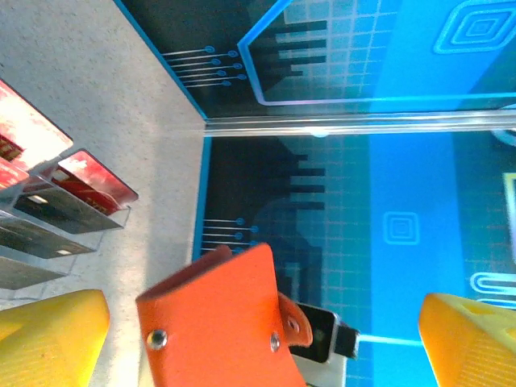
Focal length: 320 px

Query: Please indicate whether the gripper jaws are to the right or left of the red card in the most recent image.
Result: Right
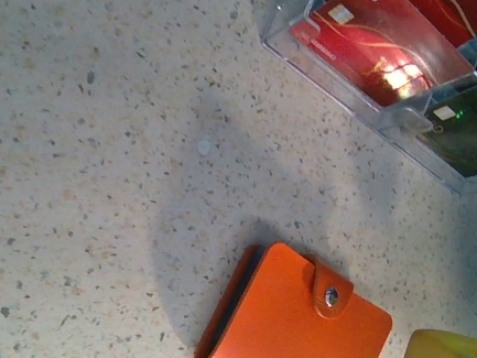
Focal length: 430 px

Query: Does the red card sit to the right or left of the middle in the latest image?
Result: Right
